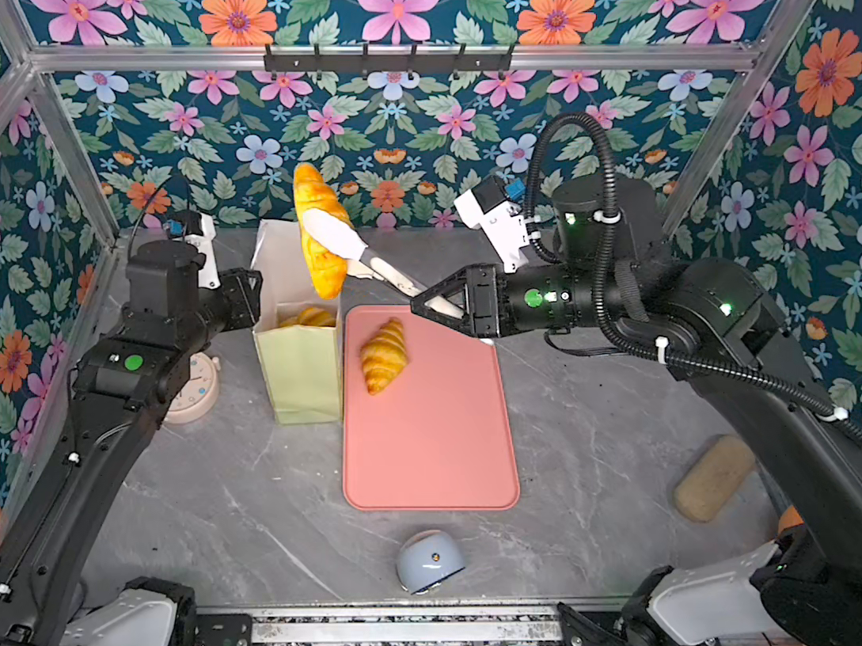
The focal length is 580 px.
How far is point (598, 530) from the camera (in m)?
0.856
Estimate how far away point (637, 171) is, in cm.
115.3
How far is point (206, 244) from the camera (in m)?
0.662
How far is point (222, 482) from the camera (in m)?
0.906
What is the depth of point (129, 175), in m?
1.156
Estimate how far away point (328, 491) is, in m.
0.890
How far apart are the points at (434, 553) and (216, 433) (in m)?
0.408
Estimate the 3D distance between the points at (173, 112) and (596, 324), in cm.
86.4
